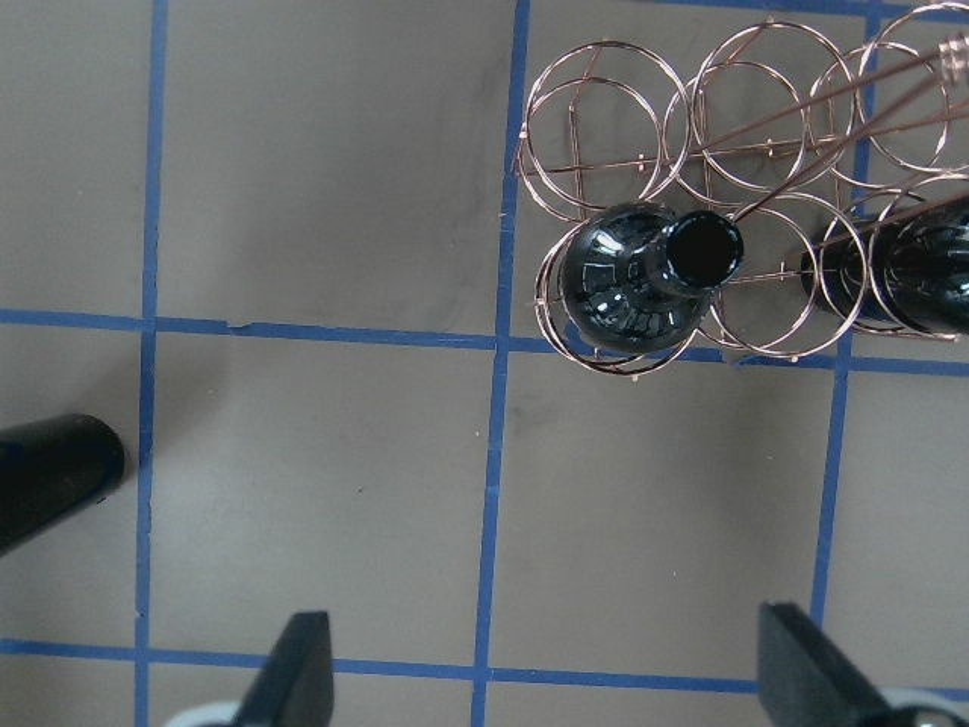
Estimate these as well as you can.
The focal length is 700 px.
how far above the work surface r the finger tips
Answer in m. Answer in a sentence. The drop is 0.331 metres.
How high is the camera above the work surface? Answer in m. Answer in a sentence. It's 0.486 metres up.
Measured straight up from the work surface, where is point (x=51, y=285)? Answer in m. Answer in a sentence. It's 0.000 metres up.
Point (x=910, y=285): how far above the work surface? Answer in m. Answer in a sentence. Its height is 0.136 metres.
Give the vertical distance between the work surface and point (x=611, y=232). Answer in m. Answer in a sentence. Its height is 0.172 metres.
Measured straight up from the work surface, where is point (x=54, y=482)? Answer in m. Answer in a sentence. Its height is 0.083 metres.
